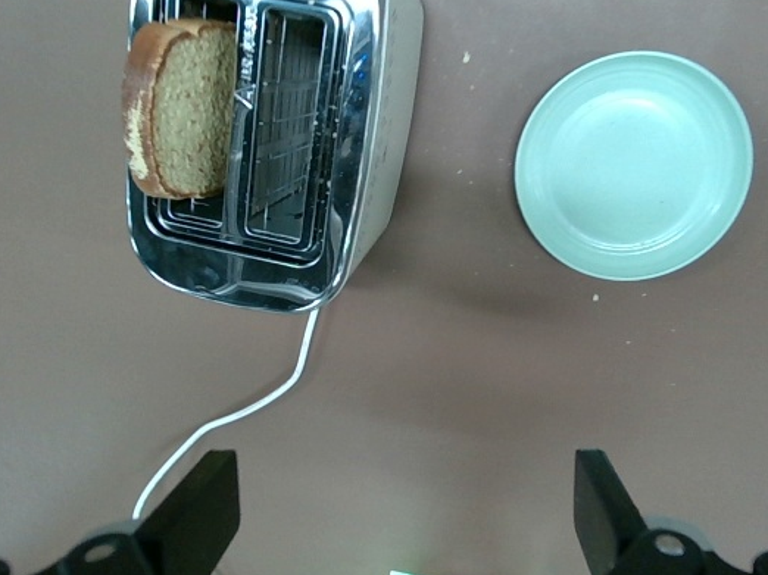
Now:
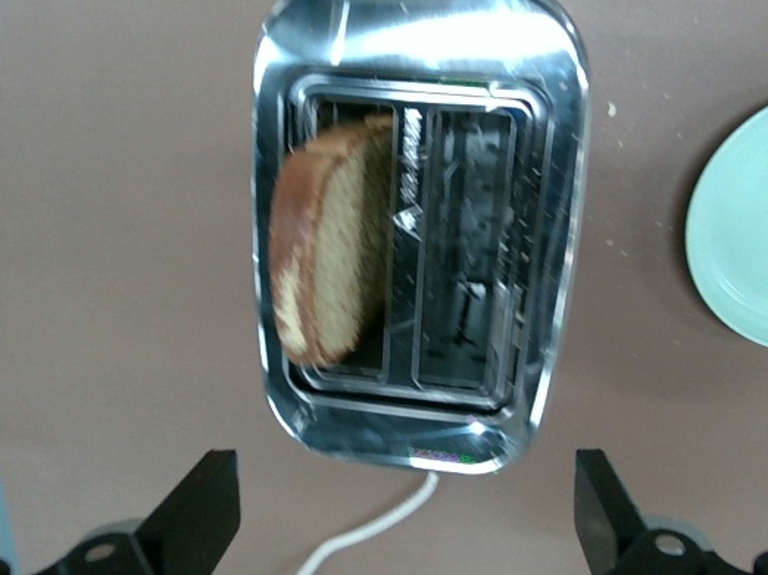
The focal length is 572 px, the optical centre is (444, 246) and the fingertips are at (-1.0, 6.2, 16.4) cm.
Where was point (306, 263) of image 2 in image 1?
[148, 103]
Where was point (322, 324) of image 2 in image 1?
[164, 160]
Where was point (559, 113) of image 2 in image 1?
[358, 21]
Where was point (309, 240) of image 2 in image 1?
[152, 86]
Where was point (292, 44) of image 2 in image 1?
out of view
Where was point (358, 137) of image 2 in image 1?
[212, 25]
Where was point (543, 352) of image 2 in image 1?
[344, 212]
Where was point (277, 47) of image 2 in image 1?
out of view
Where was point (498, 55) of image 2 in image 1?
out of view
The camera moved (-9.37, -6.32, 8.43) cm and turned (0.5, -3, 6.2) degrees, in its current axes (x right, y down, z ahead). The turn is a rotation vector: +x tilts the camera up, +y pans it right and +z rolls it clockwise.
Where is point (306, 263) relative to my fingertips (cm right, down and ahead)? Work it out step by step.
In image 1: (148, 103)
Lens distortion: small
Corrected for the turn = (148, 103) rotated by (-0.5, 3, -6.2) degrees = (173, 142)
Disparity in x = 173 − 306 = -133 px
Pixels from centre = 173 − 444 = -271 px
Depth = (focal length × move right − pixels from centre × move ahead) / disparity = (572 × (-9.37) − (-271) × 8.43) / (-133) = (-5359.64 − (-2284.53)) / (-133) = -3075.11 / (-133) = 23.1 cm
Right of the camera = (x − centre x) × depth / focal length = (306 − 444) × 23.1 / 572 = -5.6 cm
Down from the camera = (y − centre y) × depth / focal length = (263 − 246) × 23.1 / 572 = 0.7 cm
Offset = (right, down, depth) − fingertips = (-5.6, 0.7, 23.1) − (-1.0, 6.2, 16.4) = (-4.6, -5.5, 6.7) cm
Between the fingers? no
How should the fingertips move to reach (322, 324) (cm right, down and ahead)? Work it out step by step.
In image 1: (164, 160)
Lens distortion: small
Corrected for the turn = (164, 160) rotated by (-0.5, 3, -6.2) degrees = (193, 195)
Disparity in x = 193 − 322 = -129 px
Pixels from centre = 193 − 444 = -251 px
Depth = (focal length × move right − pixels from centre × move ahead) / disparity = (572 × (-9.37) − (-251) × 8.43) / (-129) = (-5359.64 − (-2115.93)) / (-129) = -3243.71 / (-129) = 25.1 cm
Right of the camera = (x − centre x) × depth / focal length = (322 − 444) × 25.1 / 572 = -5.4 cm
Down from the camera = (y − centre y) × depth / focal length = (324 − 246) × 25.1 / 572 = 3.4 cm
Offset = (right, down, depth) − fingertips = (-5.4, 3.4, 25.1) − (-1.0, 6.2, 16.4) = (-4.4, -2.8, 8.7) cm
Between the fingers? no
